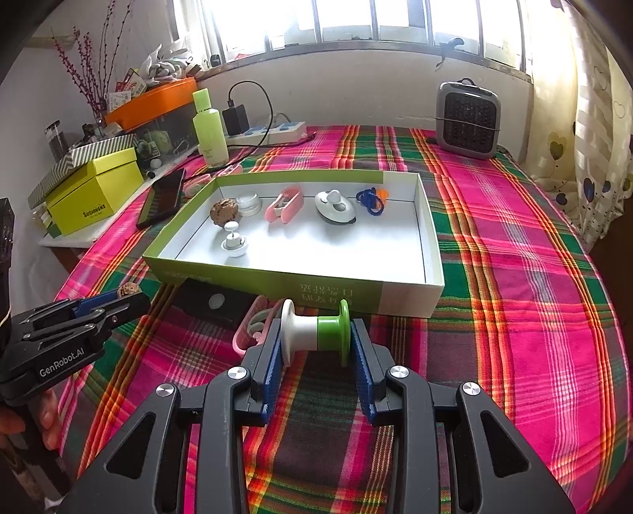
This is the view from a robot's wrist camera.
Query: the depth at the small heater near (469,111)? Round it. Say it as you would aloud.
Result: Twenty-eight centimetres
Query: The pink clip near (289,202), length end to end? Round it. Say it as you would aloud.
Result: Four centimetres
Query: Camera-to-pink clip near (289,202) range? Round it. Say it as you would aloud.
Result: Twenty-four centimetres
